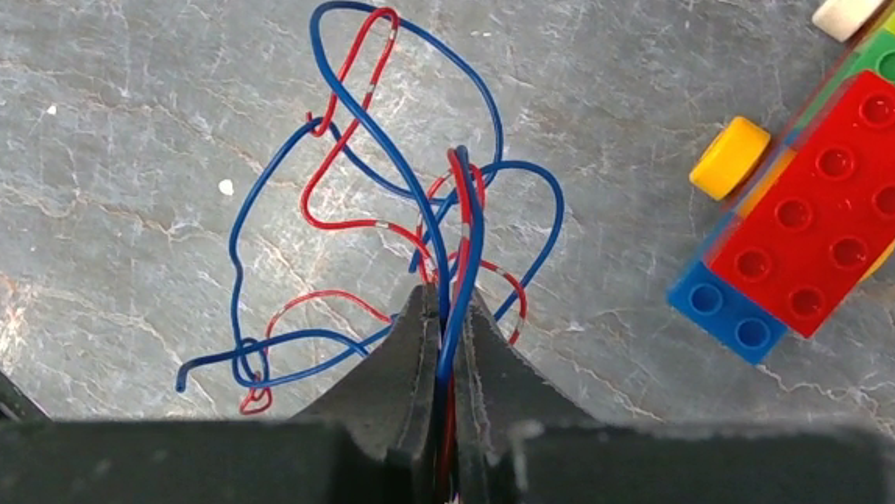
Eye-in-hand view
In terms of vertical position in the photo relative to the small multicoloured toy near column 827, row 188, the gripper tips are further down.
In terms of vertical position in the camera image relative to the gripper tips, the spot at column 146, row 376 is further down.
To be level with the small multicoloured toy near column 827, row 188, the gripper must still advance 3.3 cm.
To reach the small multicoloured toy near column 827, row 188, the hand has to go right.
